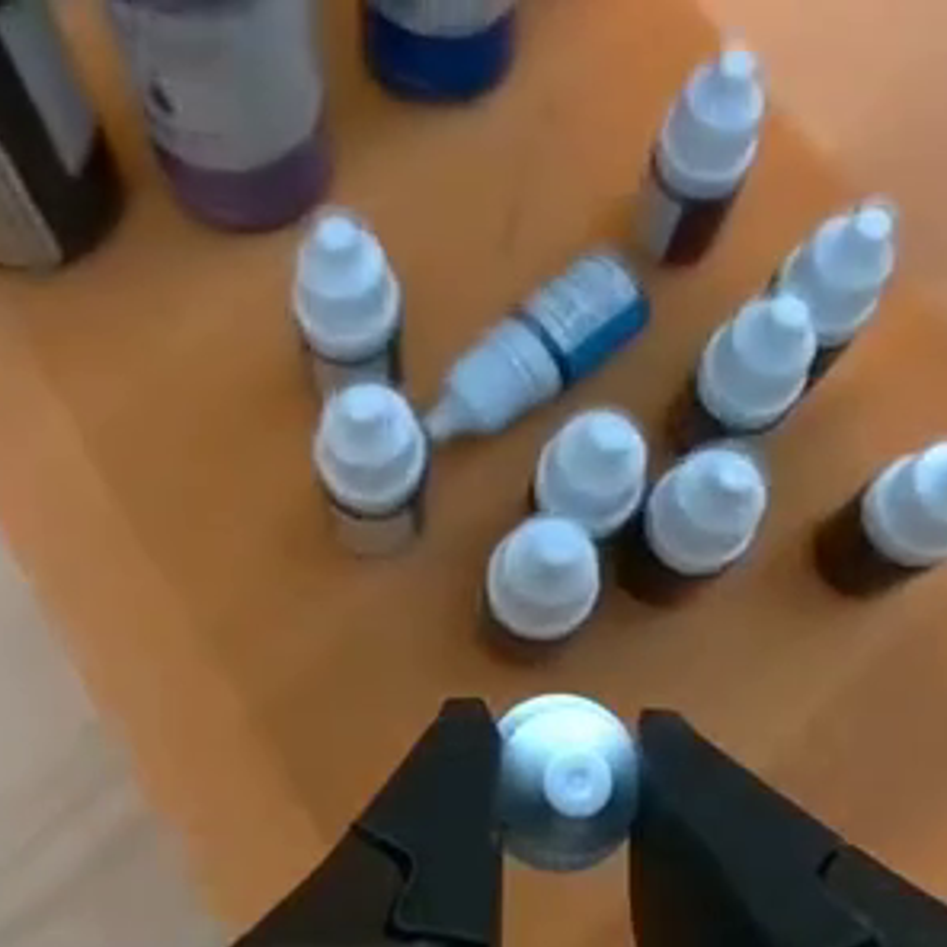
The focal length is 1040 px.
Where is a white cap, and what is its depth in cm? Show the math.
Location: (587, 481)
Endpoints: (570, 517), (622, 414)
Size in the image = √((622 - 570)² + (517 - 414)²) = 115 px
Actual size ≈ 1.8 cm
Distance = focal length × actual size / size in the image = 1040 × 1.8 / 115 = 16.3 cm
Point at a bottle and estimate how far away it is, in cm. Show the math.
Location: (907, 526)
Endpoints: (889, 468), (937, 562)
Size in the image = √((937 - 889)² + (562 - 468)²) = 106 px
Actual size ≈ 1.8 cm
Distance = focal length × actual size / size in the image = 1040 × 1.8 / 106 = 17.7 cm
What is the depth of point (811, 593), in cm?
20.1
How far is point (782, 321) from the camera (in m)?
0.162
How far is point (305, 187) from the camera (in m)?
0.205
